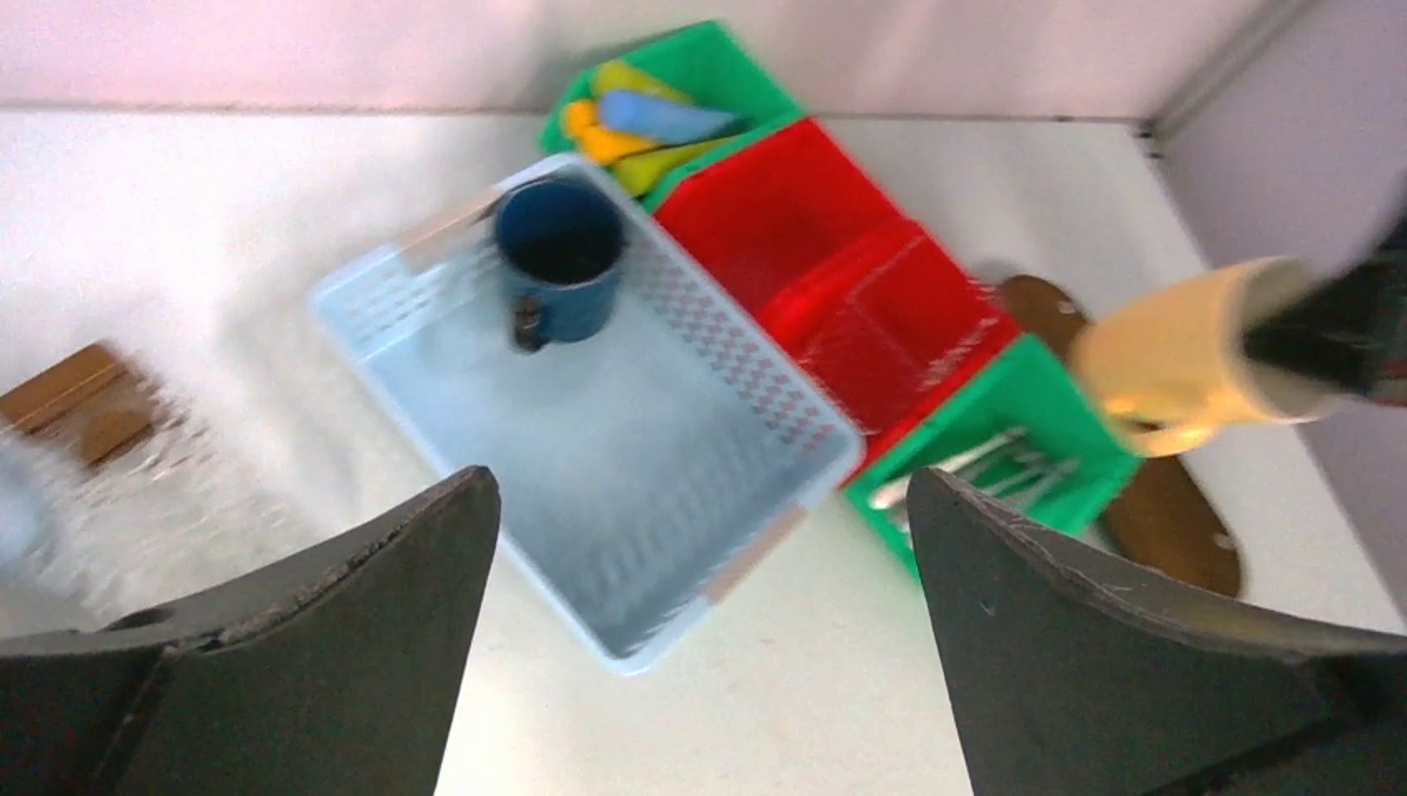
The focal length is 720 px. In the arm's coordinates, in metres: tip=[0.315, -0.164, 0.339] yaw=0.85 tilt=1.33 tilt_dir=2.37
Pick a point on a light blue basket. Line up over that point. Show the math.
Light blue basket: pixel (661, 440)
Going straight down, the gripper lands at: (607, 646)
Error right in the image ≈ 0.036 m
Error up in the image ≈ 0.151 m
Image right, in the arm's axes = (cos(yaw), sin(yaw)) = (cos(0.85), sin(0.85)) = (0.660, 0.751)
Image up, in the arm's axes = (-sin(yaw), cos(yaw)) = (-0.751, 0.660)
Move = error right × image right + error up × image up = 0.036 × (0.660, 0.751) + 0.151 × (-0.751, 0.660) = (-0.090, 0.127) m
New position = tip + move = (0.315, -0.164) + (-0.090, 0.127) = (0.225, -0.037) m
Length of the move = √((-0.090)² + 0.127²) = 0.156 m
Lined up before the move (within 0.02 m)? 0.156 ≥ 0.02, so no
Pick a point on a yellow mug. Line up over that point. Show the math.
Yellow mug: pixel (1170, 377)
Going straight down, the gripper lands at: (607, 646)
Error right in the image ≈ 0.265 m
Error up in the image ≈ 0.118 m
Image right, in the arm's axes = (cos(yaw), sin(yaw)) = (cos(0.85), sin(0.85)) = (0.660, 0.751)
Image up, in the arm's axes = (-sin(yaw), cos(yaw)) = (-0.751, 0.660)
Move = error right × image right + error up × image up = 0.265 × (0.660, 0.751) + 0.118 × (-0.751, 0.660) = (0.086, 0.277) m
New position = tip + move = (0.315, -0.164) + (0.086, 0.277) = (0.401, 0.113) m
Length of the move = √(0.086² + 0.277²) = 0.290 m
Lined up before the move (within 0.02 m)? 0.290 ≥ 0.02, so no
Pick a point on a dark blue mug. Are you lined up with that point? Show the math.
Dark blue mug: pixel (559, 228)
Going straight down, the gripper lands at: (607, 646)
Error right in the image ≈ -0.049 m
Error up in the image ≈ 0.289 m
Image right, in the arm's axes = (cos(yaw), sin(yaw)) = (cos(0.85), sin(0.85)) = (0.660, 0.751)
Image up, in the arm's axes = (-sin(yaw), cos(yaw)) = (-0.751, 0.660)
Move = error right × image right + error up × image up = -0.049 × (0.660, 0.751) + 0.289 × (-0.751, 0.660) = (-0.249, 0.154) m
New position = tip + move = (0.315, -0.164) + (-0.249, 0.154) = (0.066, -0.010) m
Length of the move = √((-0.249)² + 0.154²) = 0.293 m
Lined up (within 0.02 m)? 0.293 ≥ 0.02, so no
